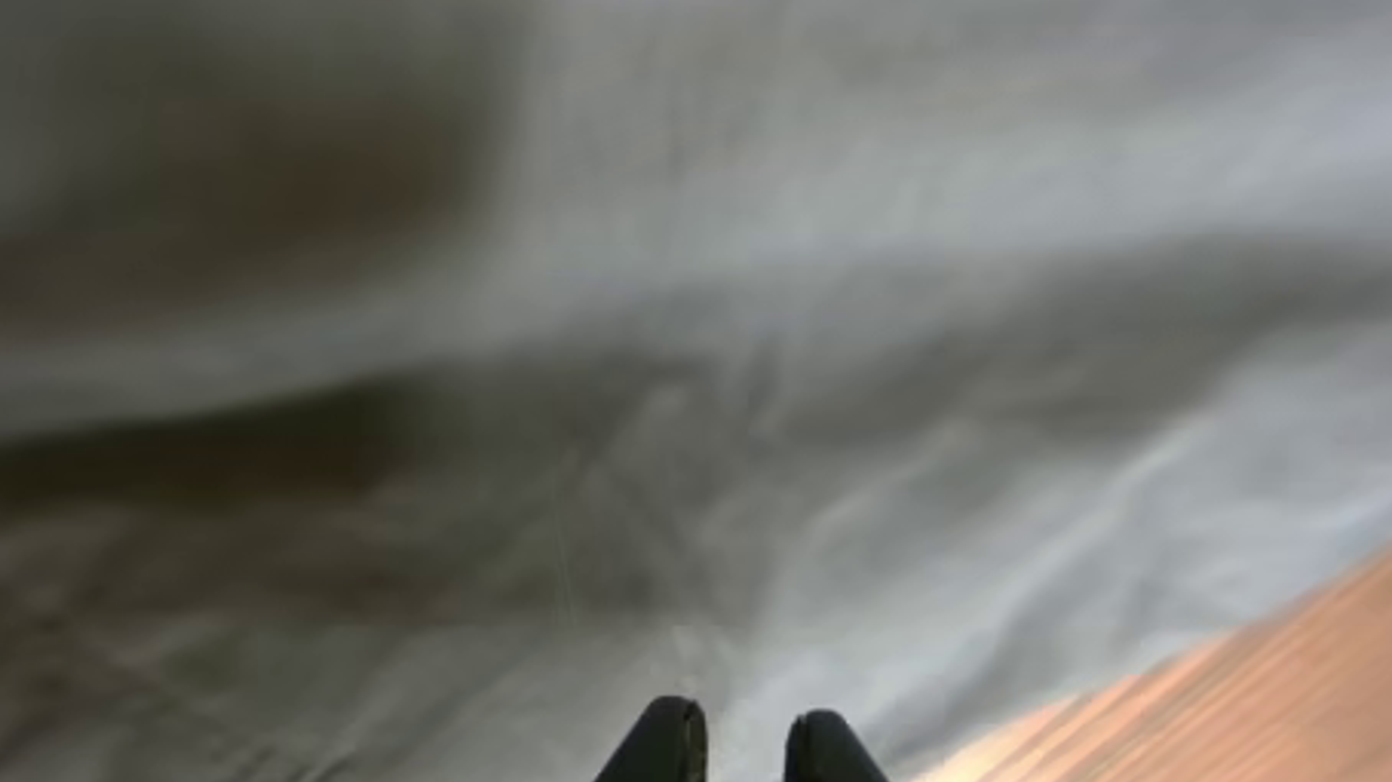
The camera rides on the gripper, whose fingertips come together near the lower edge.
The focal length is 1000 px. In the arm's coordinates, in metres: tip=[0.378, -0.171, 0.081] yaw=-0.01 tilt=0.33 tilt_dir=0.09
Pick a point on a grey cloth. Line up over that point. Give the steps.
Grey cloth: pixel (547, 283)
Spot straight below the gripper: (585, 389)
Offset right in the picture ≈ -0.005 m
Offset up in the picture ≈ 0.020 m
Picture right, in the arm's axes = (cos(yaw), sin(yaw)) = (cos(-0.01), sin(-0.01)) = (1.000, -0.010)
Picture up, in the arm's axes = (-sin(yaw), cos(yaw)) = (0.010, 1.000)
Move = offset right × picture right + offset up × picture up = -0.005 × (1.000, -0.010) + 0.020 × (0.010, 1.000) = (-0.005, 0.020) m
Goal = tip + move = (0.378, -0.171) + (-0.005, 0.020) = (0.373, -0.151) m
Distance to move = √((-0.005)² + 0.020²) = 0.021 m
Lined up already (within 0.02 m)? 0.021 ≥ 0.02, so no
